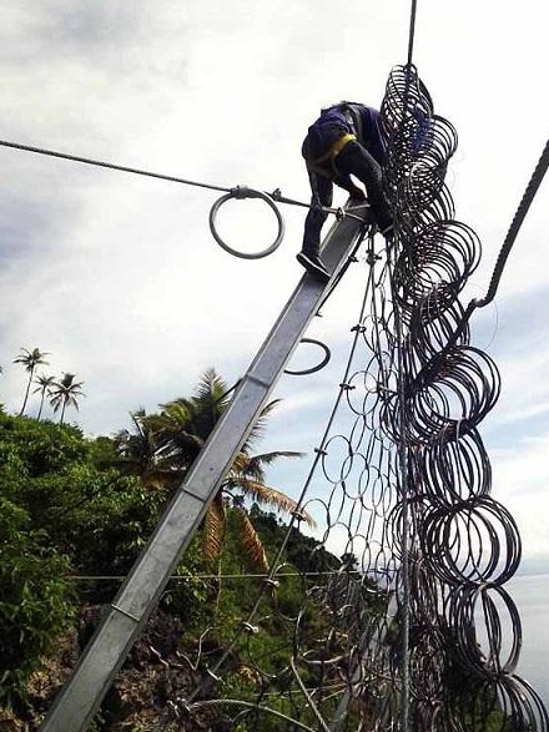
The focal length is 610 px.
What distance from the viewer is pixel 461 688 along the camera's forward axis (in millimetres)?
1798

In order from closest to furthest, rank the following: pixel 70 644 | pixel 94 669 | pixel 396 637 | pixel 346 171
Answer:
pixel 94 669 < pixel 396 637 < pixel 346 171 < pixel 70 644

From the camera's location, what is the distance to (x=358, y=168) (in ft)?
8.51

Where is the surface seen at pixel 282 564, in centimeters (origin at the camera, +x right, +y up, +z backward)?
(4, -77, -243)

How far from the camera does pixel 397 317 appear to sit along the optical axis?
2283 mm

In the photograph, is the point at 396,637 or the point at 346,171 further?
the point at 346,171

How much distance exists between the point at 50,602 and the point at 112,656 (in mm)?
7190

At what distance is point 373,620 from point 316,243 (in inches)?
58.1

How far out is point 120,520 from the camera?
13.0 m

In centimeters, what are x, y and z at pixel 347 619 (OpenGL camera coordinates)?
(28, -95, -234)

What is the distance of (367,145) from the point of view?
9.83 ft

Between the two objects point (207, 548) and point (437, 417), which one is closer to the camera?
point (437, 417)

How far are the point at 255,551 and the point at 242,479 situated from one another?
1.97 metres

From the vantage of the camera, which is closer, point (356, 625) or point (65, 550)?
point (356, 625)

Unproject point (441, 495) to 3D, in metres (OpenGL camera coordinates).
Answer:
(0.55, -0.42, -2.00)

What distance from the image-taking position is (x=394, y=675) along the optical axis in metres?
1.95

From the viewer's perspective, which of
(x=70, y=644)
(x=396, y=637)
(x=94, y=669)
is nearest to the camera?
(x=94, y=669)

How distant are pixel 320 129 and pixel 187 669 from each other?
220cm

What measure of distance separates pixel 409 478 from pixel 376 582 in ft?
1.86

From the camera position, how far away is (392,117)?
2.96 m

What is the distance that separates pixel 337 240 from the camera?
8.34 ft

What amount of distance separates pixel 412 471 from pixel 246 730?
1.22 meters

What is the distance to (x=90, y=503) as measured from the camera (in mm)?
13557
